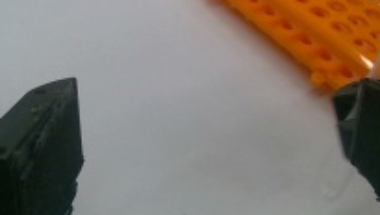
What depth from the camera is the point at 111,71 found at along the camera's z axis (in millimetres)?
308

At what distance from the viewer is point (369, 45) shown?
303mm

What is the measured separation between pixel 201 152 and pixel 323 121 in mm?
102

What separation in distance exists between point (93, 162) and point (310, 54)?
19.1 cm

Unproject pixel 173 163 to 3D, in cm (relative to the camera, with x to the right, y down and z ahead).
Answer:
(-1.1, 3.6, 26.0)

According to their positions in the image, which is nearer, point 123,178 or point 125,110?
point 123,178

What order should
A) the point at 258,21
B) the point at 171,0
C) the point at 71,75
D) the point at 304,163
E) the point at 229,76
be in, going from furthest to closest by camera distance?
the point at 171,0 > the point at 258,21 > the point at 229,76 > the point at 71,75 > the point at 304,163

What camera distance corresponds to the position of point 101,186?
0.241m

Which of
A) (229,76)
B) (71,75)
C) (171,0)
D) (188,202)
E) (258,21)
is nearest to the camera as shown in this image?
(188,202)

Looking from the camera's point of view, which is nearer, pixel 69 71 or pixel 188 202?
pixel 188 202

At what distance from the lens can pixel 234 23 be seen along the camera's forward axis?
37.5 centimetres

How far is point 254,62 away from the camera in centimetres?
34.1

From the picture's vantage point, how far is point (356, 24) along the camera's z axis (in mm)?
326

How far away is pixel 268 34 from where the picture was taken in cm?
35.2

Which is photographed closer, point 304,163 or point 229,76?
point 304,163

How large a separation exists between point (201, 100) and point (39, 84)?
118 mm

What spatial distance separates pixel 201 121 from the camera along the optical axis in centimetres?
28.8

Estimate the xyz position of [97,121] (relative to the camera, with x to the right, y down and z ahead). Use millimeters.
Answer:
(-63, 9, 273)

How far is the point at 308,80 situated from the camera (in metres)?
0.335

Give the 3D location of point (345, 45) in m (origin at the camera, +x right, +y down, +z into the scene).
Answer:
(0.112, -0.045, 0.293)

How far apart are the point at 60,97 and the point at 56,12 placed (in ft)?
0.940

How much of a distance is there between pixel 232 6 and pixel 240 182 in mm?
196

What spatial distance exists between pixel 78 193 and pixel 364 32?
237mm
